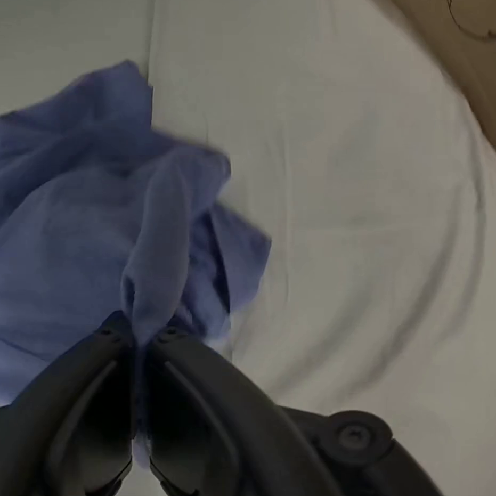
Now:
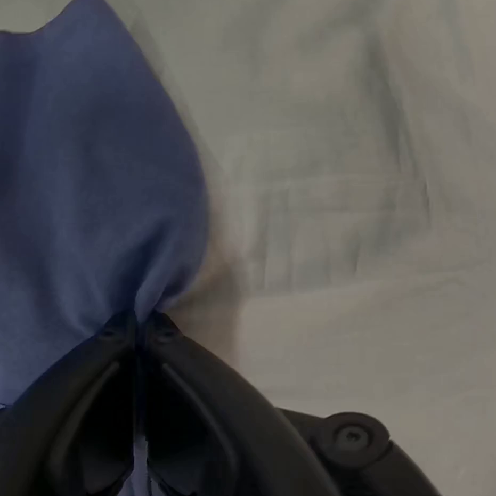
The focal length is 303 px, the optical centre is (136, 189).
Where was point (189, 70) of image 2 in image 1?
hidden
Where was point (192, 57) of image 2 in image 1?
hidden
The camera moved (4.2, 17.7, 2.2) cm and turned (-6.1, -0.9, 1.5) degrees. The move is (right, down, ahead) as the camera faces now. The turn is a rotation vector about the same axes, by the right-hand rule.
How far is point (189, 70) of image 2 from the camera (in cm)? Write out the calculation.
Same point in image 1: hidden, so can't triangulate
Estimated depth: about 12.4 cm
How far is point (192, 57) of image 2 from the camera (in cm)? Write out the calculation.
Same point in image 1: hidden, so can't triangulate
Estimated depth: about 12.6 cm
